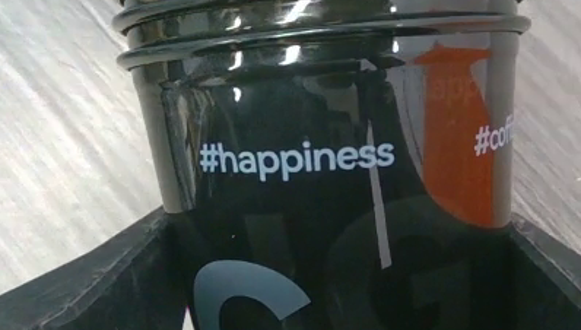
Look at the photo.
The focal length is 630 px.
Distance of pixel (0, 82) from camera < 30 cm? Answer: yes
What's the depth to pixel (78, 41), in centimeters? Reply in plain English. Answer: Relative to the camera, pixel (78, 41) sits at a depth of 23.4 cm.
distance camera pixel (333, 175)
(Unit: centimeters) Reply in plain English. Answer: From the viewpoint of this photo, pixel (333, 175) is 10.0 cm away.
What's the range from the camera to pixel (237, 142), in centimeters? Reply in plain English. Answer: Pixel (237, 142) lies at roughly 10.2 cm from the camera.
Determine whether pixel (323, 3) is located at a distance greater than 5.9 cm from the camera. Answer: yes
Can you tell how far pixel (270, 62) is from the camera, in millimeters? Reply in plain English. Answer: Seen from the camera, pixel (270, 62) lies at a depth of 97 mm.
